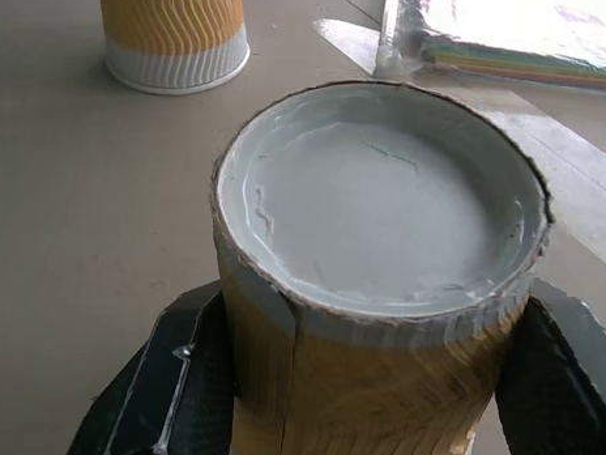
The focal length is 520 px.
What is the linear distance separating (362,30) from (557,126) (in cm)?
11.6

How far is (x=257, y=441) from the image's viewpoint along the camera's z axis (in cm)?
9.2

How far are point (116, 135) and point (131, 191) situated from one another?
3.6cm

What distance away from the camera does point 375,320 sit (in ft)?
0.21

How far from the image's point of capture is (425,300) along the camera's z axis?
7.0cm

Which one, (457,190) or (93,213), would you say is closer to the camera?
(457,190)

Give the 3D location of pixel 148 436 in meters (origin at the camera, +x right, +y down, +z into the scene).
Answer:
(-0.018, 0.025, 0.060)

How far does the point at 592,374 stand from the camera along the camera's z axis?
6.4 cm

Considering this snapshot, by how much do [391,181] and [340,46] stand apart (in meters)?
0.21

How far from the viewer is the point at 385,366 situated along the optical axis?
2.73 inches

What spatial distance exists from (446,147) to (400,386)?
0.04 metres

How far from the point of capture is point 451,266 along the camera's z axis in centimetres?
7.5

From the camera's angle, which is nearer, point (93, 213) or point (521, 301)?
point (521, 301)

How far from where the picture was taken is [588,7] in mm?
296

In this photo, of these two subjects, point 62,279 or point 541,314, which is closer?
point 541,314

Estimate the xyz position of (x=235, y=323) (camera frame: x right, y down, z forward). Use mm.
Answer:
(-11, 15, 82)

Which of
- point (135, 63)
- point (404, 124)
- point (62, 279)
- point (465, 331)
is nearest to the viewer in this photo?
point (465, 331)

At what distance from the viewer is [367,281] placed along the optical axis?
73 millimetres

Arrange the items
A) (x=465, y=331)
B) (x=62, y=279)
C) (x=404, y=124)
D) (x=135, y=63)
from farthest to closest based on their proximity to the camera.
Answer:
(x=135, y=63)
(x=62, y=279)
(x=404, y=124)
(x=465, y=331)

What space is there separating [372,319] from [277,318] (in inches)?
0.54

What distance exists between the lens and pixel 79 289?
16.9cm

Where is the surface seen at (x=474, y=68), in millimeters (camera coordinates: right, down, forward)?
(90, -83, 268)

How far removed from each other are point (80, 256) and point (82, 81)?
10.7cm
